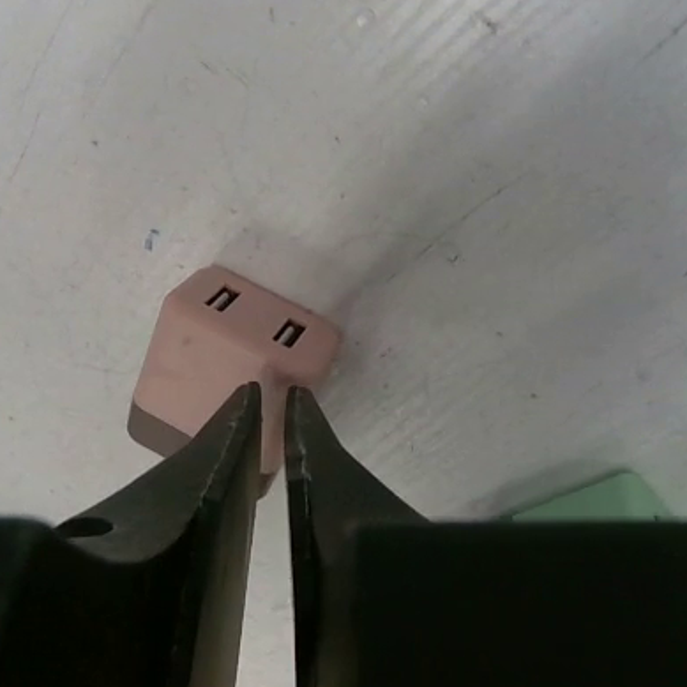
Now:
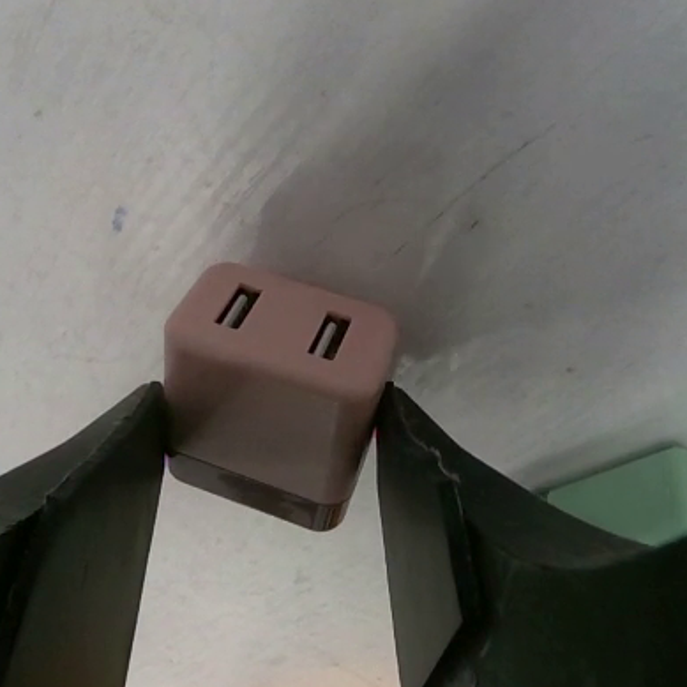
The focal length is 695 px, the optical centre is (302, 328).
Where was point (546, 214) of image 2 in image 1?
[515, 252]
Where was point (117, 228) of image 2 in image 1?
[148, 247]
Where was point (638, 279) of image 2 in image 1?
[592, 313]
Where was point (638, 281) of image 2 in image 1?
[592, 315]
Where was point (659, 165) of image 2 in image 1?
[608, 213]
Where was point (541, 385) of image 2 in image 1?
[508, 410]
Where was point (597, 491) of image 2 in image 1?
[556, 511]
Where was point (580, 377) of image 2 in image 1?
[542, 403]
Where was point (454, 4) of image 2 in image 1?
[446, 74]
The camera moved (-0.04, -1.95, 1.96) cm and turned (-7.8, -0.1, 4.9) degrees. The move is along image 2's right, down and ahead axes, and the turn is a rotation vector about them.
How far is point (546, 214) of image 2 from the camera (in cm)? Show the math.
Match in image 1: (515, 252)
Lens distortion: small
Without the rotation = (515, 252) rotated by (7.8, 0.1, -4.9) degrees = (510, 136)
Shift in y = 136 - 214 = -78 px
Pixels from centre = 136 - 328 = -192 px
Depth = (focal length * move down - pixels from centre * move ahead) / shift = (695 * (-1.95) - (-192) * 1.96) / (-78) = (-1355.25 - (-376.32)) / (-78) = -978.93 / (-78) = 12.6 cm
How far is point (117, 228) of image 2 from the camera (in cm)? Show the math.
Match in image 1: (148, 247)
Lens distortion: small
Without the rotation = (148, 247) rotated by (7.8, 0.1, -4.9) degrees = (135, 163)
Shift in y = 163 - 228 = -65 px
Pixels from centre = 163 - 328 = -165 px
Depth = (focal length * move down - pixels from centre * move ahead) / shift = (695 * (-1.95) - (-165) * 1.96) / (-65) = (-1355.25 - (-323.4)) / (-65) = -1031.85 / (-65) = 15.9 cm
